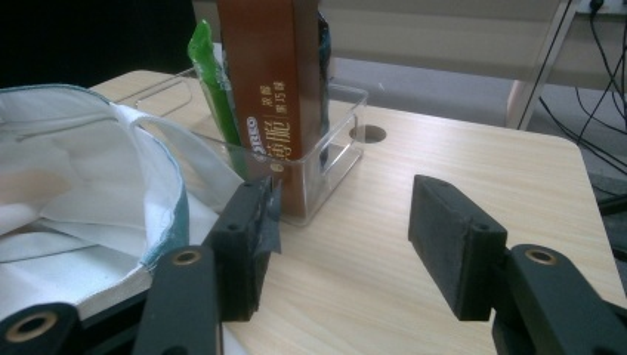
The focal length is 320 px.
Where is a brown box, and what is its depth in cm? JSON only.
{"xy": [268, 25], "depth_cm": 20.6}
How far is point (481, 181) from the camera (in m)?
0.35
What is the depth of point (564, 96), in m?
1.80
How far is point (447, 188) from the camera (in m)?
0.09
